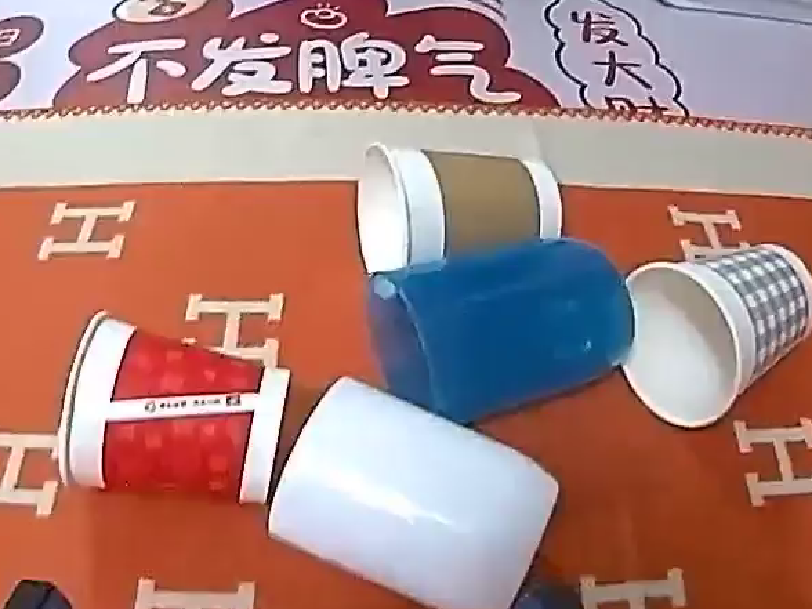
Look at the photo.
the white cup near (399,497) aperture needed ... 6.3cm
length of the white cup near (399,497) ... 9.3cm
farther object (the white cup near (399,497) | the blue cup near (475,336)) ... The blue cup
